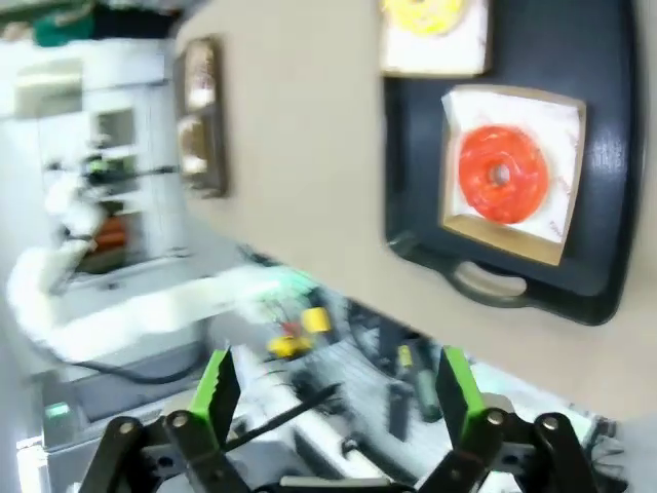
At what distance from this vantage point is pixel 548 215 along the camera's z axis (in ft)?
1.019

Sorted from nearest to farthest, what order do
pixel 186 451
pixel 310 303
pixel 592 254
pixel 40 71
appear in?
1. pixel 186 451
2. pixel 592 254
3. pixel 310 303
4. pixel 40 71

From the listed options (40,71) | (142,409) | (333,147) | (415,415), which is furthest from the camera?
(142,409)

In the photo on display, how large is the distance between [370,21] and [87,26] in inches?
101.15

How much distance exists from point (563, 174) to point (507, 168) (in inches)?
2.19

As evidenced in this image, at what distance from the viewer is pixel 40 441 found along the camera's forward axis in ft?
8.498

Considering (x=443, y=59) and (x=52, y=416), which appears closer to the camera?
(x=443, y=59)

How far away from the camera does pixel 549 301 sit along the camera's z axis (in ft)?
1.051

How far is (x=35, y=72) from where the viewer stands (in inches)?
107.35

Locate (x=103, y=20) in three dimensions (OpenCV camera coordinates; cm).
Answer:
(-158.9, -165.4, 188.5)

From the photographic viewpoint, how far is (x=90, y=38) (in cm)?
190.6

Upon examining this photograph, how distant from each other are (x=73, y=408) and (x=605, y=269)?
467.7cm

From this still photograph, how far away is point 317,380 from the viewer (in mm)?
1040

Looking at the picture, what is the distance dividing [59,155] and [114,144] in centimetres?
66.5

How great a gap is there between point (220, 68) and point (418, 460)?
1020 millimetres

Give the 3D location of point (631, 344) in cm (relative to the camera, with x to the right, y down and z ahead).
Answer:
(29.2, 8.6, 26.7)

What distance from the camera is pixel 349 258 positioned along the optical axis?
574 millimetres

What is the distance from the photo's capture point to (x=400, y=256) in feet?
1.482

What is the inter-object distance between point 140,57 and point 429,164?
4.358m

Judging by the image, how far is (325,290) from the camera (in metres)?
0.899

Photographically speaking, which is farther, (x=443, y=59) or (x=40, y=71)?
(x=40, y=71)

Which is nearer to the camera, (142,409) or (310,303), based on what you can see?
(310,303)

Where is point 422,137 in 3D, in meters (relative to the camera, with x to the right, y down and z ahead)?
(0.107, -0.136, 0.404)
